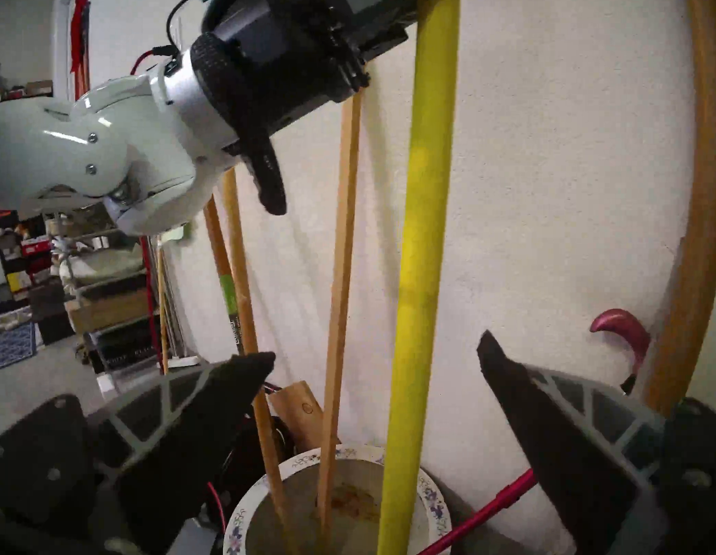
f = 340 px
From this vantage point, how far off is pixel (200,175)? 20.8 cm
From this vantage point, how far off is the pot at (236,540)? 49.8 cm
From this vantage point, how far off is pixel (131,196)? 20.2 cm
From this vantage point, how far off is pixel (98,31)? 116.8 cm
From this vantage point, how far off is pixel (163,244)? 114.0 cm
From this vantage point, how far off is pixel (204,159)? 20.4 cm
